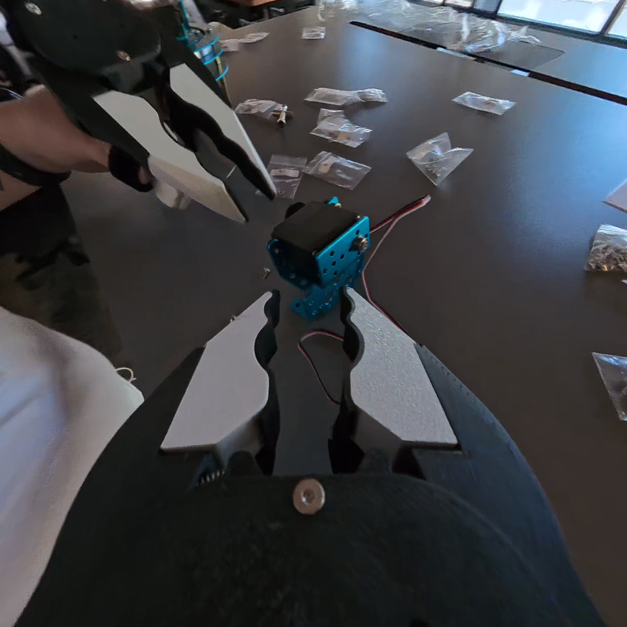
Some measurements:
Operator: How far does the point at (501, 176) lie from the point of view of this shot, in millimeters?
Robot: 258 millimetres.
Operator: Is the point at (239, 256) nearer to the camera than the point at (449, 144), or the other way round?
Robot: The nearer one is the point at (239, 256).
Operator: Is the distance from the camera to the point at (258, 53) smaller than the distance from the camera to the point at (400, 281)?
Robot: No.
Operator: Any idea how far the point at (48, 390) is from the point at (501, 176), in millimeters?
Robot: Roughly 403 millimetres.
